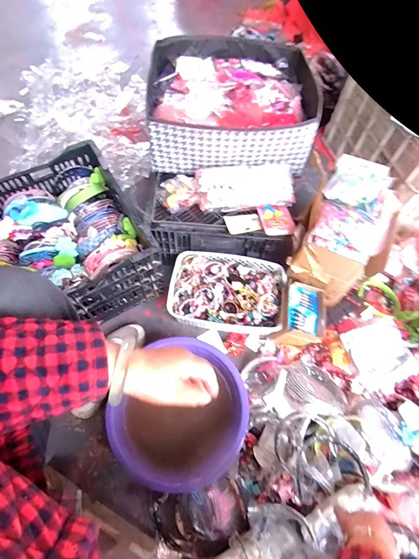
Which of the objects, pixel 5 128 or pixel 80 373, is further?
pixel 5 128

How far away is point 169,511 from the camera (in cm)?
63.4

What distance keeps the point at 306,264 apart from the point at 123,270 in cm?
41.8

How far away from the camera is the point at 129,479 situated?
26.12 inches

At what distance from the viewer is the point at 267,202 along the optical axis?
2.483 ft

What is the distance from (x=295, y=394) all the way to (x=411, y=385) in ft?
1.100

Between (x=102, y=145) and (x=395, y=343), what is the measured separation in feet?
3.721

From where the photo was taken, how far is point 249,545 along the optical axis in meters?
0.588

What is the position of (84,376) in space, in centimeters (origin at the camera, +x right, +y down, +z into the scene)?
(-12.1, 9.3, 29.2)

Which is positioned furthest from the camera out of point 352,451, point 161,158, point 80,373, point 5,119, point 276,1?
point 276,1

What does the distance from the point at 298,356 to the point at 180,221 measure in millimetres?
456

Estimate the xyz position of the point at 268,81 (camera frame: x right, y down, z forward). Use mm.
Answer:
(155, -520, 791)

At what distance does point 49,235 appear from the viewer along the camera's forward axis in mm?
756

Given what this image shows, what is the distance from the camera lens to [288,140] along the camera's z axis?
2.293ft

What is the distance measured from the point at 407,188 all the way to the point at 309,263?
44.6 cm

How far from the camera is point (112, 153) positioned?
102.9 cm

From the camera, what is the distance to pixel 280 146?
2.353 feet

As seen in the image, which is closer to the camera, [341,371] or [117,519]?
[117,519]

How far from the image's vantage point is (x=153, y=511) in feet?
2.040

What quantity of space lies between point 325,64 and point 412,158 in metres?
0.832

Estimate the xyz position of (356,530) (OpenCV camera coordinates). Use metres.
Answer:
(0.189, 0.324, 0.388)

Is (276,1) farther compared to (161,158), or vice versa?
(276,1)

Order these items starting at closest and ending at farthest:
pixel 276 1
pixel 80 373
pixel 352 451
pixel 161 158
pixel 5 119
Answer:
pixel 80 373 → pixel 352 451 → pixel 161 158 → pixel 5 119 → pixel 276 1
